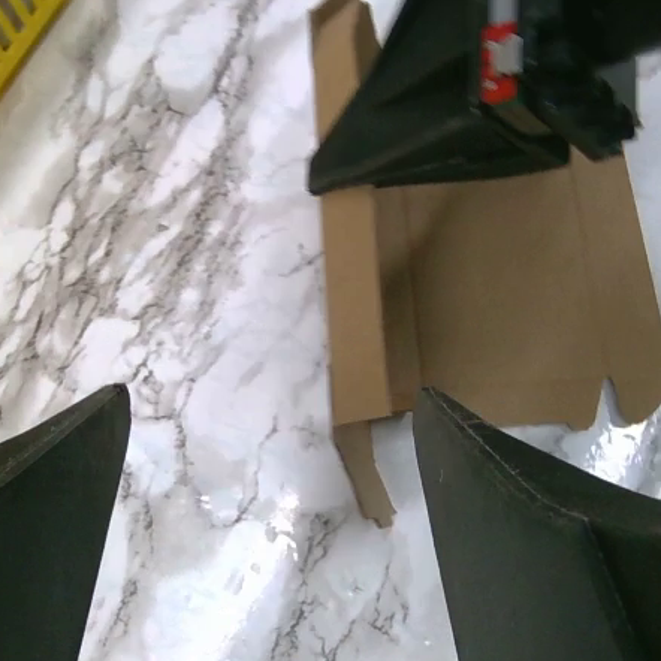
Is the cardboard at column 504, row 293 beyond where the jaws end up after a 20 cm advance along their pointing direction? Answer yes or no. no
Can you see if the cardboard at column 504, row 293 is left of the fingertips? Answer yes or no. no
